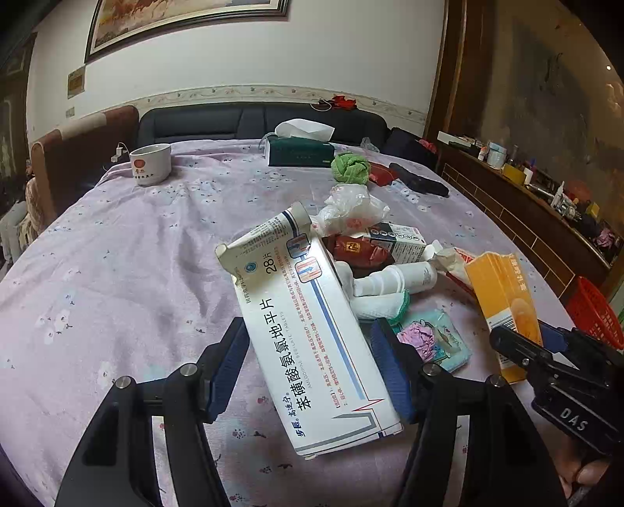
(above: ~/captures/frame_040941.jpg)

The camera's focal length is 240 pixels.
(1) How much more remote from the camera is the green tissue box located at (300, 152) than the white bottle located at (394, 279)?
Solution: Estimated 28.0 centimetres.
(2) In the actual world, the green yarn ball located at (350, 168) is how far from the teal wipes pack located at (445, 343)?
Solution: Roughly 34.1 centimetres.
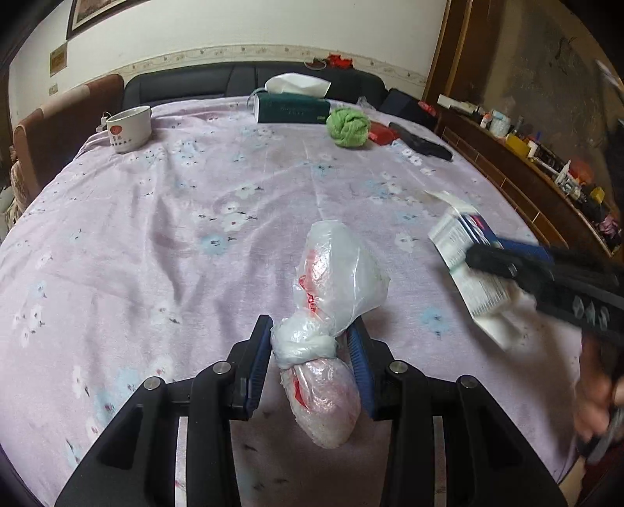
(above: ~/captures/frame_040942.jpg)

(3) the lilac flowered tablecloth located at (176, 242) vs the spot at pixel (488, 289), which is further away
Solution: the lilac flowered tablecloth located at (176, 242)
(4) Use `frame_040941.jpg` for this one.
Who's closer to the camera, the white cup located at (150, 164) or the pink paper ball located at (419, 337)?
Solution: It's the pink paper ball.
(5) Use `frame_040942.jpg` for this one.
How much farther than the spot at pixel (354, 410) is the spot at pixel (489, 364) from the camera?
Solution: Depth difference is 5.5 centimetres.
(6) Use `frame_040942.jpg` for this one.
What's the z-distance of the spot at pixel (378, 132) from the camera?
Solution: That's 41.5 centimetres.
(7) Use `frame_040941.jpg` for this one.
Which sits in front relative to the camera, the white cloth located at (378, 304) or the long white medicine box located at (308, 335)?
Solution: The closer one is the long white medicine box.
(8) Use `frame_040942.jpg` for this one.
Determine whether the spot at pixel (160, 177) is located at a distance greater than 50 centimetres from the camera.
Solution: no
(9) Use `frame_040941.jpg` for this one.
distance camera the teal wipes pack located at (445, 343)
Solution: I'd say 15.8 centimetres.
